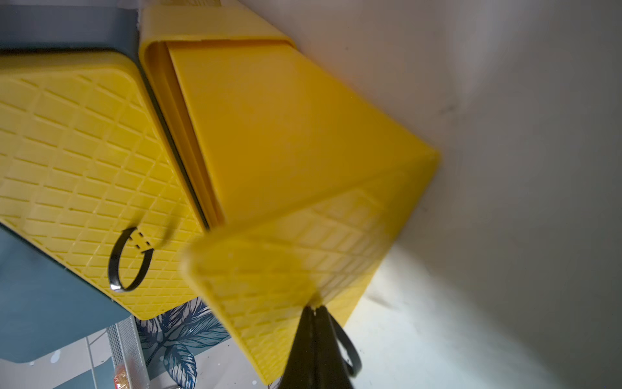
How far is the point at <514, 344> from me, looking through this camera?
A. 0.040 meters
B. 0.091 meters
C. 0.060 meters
C. 0.060 meters
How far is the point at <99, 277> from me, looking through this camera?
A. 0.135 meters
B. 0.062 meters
A. 0.135 meters
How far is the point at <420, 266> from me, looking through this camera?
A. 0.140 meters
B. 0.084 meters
B. 0.084 meters
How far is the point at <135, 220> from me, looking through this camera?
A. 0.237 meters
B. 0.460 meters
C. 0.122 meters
C. 0.122 meters
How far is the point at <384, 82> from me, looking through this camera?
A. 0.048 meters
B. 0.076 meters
B. 0.076 meters
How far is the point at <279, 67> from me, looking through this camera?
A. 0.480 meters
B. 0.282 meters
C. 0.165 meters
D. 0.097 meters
D. 0.097 meters
